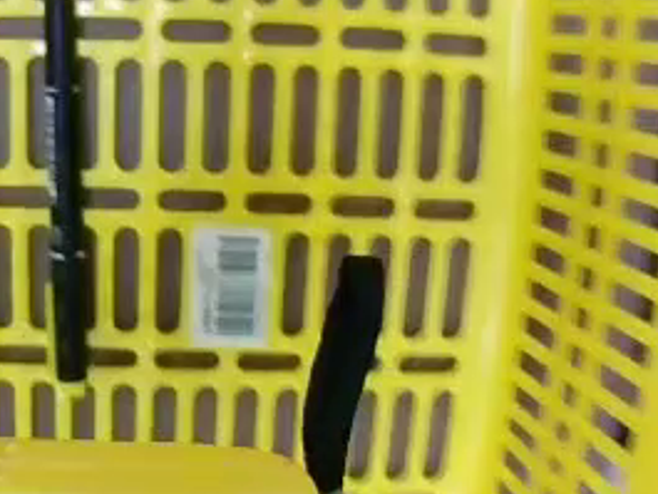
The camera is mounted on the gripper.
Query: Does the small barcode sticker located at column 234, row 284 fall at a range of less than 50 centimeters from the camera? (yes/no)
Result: yes
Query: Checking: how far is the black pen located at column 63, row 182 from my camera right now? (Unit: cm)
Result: 26.5 centimeters
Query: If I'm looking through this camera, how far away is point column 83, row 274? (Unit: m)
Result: 0.274 meters
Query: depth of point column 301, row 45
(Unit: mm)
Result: 278 millimeters
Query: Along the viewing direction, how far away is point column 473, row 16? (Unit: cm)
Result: 28.6 centimeters
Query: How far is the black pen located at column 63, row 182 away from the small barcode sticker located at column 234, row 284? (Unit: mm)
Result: 64 millimeters
